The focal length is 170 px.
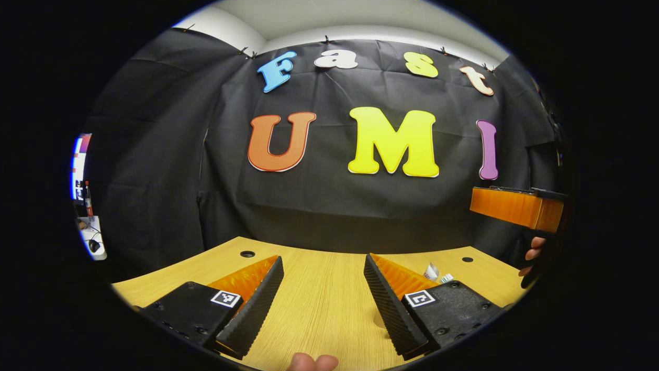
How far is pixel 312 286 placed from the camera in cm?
33.0

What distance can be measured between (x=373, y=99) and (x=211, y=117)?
29.06 inches

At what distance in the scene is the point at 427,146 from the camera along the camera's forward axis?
0.537 metres

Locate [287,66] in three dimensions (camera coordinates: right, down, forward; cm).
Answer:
(-21.8, -71.9, 65.1)

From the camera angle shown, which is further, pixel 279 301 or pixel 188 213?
pixel 188 213

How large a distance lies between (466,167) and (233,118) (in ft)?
3.354

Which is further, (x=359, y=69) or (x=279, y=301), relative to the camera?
(x=359, y=69)

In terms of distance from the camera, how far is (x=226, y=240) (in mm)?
609

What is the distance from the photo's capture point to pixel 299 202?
58.6cm

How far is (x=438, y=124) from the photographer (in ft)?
1.749

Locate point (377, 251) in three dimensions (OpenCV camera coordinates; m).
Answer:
(0.177, 0.271, 0.550)

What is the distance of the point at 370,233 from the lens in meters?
0.552

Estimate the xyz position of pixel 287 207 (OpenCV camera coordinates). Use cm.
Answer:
(-15.4, 9.1, 58.8)

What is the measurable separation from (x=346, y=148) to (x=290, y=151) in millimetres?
213

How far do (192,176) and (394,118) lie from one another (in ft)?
2.846

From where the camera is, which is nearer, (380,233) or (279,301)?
(279,301)

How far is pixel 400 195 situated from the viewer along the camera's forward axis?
544 mm

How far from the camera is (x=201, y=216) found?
56.8 centimetres

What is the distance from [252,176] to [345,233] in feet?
1.423

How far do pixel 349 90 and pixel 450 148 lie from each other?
19.49 inches

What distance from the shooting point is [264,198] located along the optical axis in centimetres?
59.9
